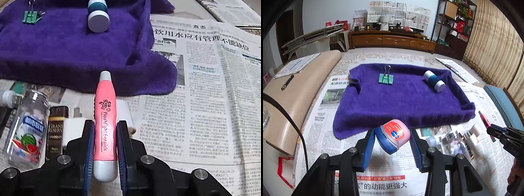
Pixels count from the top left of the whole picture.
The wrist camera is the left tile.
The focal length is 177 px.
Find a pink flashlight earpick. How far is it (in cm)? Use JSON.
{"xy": [105, 123], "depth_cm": 11.9}
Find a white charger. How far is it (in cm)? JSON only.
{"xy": [73, 129], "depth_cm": 15.8}
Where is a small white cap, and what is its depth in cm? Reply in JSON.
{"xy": [6, 98], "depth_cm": 19.7}
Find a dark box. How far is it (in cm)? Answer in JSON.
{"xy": [56, 132], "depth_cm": 17.5}
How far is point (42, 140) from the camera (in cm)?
17.2
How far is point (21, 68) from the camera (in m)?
0.220
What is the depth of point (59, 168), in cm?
6.7
